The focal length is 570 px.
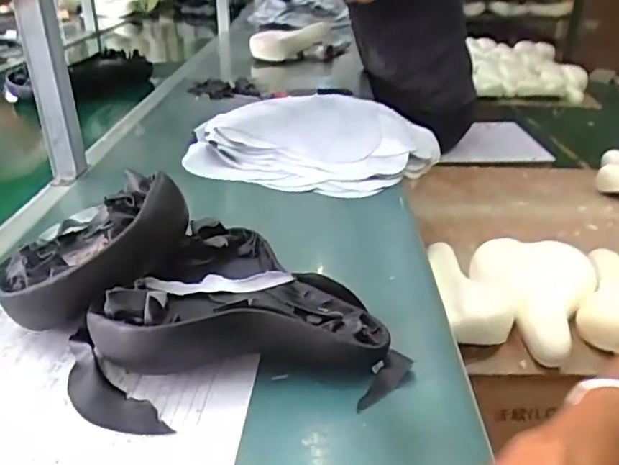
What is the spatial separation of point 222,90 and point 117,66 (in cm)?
32.2

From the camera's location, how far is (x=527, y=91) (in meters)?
2.66

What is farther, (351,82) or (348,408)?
(351,82)

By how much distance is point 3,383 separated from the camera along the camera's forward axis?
0.49 m

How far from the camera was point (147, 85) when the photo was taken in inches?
66.56

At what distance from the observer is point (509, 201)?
135.7 cm

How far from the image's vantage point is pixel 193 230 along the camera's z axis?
1.844 ft

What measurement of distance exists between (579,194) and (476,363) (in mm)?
733

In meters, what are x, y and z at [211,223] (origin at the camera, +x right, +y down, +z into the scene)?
(-0.095, -0.009, 0.557)

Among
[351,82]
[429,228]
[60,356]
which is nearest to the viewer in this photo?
[60,356]

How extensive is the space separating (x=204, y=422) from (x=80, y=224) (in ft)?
0.89

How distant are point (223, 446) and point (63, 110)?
605 millimetres

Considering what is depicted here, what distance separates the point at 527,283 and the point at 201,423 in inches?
25.49

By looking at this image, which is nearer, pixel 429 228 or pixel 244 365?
pixel 244 365

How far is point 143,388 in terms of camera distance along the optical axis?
0.48 meters

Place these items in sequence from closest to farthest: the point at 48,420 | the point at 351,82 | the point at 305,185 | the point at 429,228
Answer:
the point at 48,420
the point at 305,185
the point at 429,228
the point at 351,82

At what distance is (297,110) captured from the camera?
3.427 feet

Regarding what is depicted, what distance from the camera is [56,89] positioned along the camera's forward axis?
2.650 ft

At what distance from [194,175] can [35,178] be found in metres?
0.70

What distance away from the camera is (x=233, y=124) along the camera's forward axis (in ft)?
3.24

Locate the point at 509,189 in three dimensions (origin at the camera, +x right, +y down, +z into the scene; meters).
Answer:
(0.495, -0.106, 1.417)

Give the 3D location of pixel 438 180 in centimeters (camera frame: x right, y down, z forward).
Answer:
(33.6, -13.6, 149.3)

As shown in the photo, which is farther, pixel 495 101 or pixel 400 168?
pixel 495 101
